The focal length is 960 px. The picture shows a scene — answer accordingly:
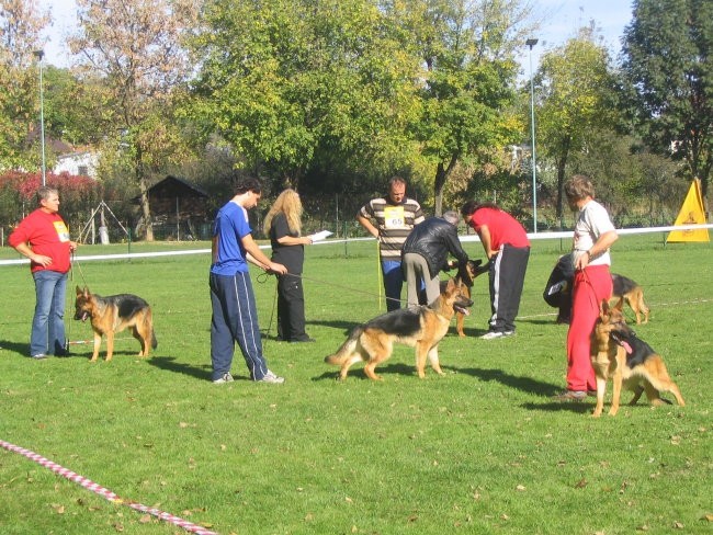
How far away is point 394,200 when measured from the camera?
1255cm

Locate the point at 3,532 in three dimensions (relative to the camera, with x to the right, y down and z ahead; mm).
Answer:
(-1963, 1474, 5320)

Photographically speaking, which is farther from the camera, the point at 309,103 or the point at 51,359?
the point at 309,103

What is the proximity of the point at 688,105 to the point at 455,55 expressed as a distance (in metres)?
14.0

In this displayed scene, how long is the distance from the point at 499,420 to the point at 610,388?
1489 mm

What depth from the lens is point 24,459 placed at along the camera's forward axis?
22.4 feet

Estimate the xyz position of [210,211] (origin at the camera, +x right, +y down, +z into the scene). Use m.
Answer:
(-8.86, -3.42, 57.84)

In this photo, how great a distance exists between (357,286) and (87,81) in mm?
36309

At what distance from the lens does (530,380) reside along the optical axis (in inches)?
374

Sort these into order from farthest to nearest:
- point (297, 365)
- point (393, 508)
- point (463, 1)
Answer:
point (463, 1) > point (297, 365) > point (393, 508)

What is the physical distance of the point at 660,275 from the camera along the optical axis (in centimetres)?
2175

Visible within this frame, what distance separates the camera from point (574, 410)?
808 cm

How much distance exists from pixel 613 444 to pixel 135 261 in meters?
29.5

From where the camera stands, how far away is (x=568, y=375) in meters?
8.30

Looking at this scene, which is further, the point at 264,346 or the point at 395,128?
the point at 395,128

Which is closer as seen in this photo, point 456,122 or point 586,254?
point 586,254

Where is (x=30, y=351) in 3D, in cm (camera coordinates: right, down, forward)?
(-415, 107, 1216)

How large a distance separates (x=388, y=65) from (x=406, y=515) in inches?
1918

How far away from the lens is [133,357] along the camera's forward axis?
464 inches

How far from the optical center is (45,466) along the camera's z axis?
663 cm

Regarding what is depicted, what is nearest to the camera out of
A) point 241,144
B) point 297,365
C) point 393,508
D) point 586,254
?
point 393,508

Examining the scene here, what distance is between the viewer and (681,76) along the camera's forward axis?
53.4 m

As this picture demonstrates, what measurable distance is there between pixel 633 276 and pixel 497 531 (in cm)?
1754
